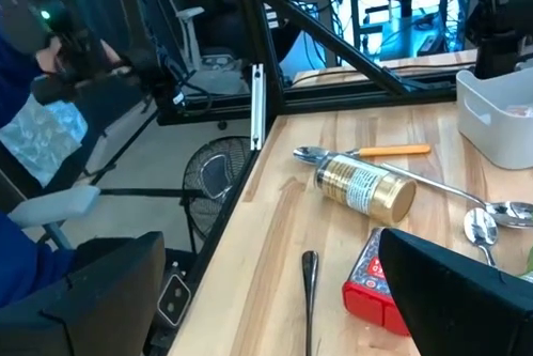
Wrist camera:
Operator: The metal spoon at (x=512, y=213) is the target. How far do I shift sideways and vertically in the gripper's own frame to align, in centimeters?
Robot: 26.1 cm to the right, 9.1 cm down
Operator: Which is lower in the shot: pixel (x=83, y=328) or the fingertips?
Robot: pixel (x=83, y=328)
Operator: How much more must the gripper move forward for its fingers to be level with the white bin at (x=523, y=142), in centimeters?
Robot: 28.7 cm
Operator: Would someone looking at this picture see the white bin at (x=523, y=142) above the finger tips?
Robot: yes
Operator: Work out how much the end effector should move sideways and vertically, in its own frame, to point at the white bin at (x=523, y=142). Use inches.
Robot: 11.9 in to the right, 1.2 in down
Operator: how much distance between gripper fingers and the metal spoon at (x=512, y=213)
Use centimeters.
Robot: 35.8 cm
